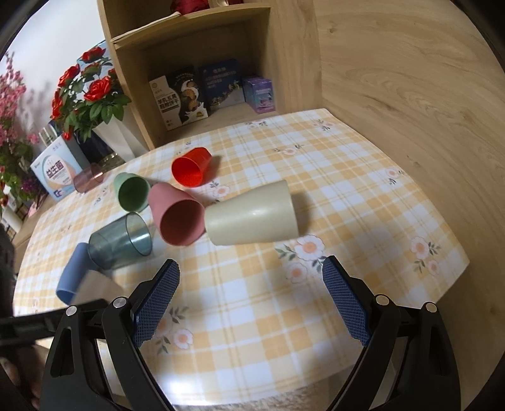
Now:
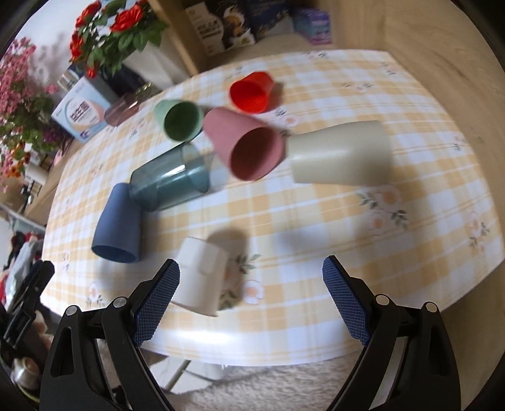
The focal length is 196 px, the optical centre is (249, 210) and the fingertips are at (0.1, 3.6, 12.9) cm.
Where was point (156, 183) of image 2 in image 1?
[110, 245]
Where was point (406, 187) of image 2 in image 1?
[329, 234]
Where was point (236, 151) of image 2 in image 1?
[164, 221]
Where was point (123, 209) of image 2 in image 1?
[83, 266]
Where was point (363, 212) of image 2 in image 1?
[282, 264]
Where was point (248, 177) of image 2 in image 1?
[180, 242]
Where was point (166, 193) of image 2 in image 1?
[119, 255]
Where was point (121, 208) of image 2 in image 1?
[82, 265]
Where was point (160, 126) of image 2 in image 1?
[117, 196]
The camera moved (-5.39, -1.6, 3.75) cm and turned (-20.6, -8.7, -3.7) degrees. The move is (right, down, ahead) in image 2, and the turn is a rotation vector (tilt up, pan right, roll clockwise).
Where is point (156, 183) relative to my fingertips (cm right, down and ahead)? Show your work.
In image 1: (110, 245)
Lens distortion: too large to triangulate
Depth ≈ 20.9 cm
Right of the camera ≈ -10.9 cm
Down from the camera ≈ -3.1 cm
Offset = (right, down, depth) − fingertips = (-10.9, -3.1, 20.9) − (0.1, 3.6, 12.9) = (-11.0, -6.7, 8.0) cm
Between the fingers? no
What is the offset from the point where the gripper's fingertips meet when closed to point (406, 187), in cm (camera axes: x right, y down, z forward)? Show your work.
In image 1: (329, 234)
Lens distortion: too large to triangulate
Depth ≈ 18.2 cm
Right of the camera ≈ 19.4 cm
Down from the camera ≈ -2.7 cm
Offset = (right, down, depth) − fingertips = (19.4, -2.7, 18.2) − (0.1, 3.6, 12.9) = (19.3, -6.3, 5.3) cm
Between the fingers? no
